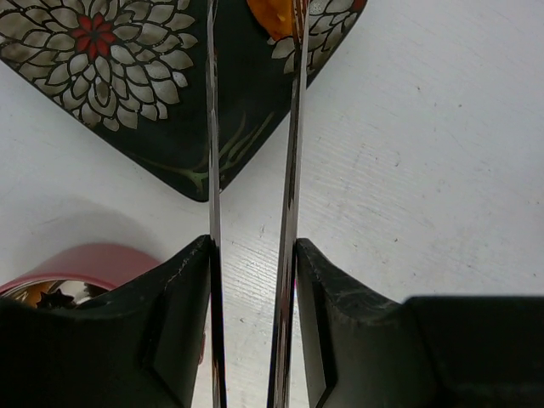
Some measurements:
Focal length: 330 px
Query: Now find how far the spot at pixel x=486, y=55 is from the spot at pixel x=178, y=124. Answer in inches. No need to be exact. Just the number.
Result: 10
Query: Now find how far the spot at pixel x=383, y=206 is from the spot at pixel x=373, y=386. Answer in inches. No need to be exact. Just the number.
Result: 9
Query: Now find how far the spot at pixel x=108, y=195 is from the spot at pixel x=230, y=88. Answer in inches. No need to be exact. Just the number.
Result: 5
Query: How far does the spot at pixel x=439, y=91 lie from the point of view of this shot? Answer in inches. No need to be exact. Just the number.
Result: 10
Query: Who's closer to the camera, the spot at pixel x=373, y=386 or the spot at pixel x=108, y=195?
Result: spot at pixel x=373, y=386
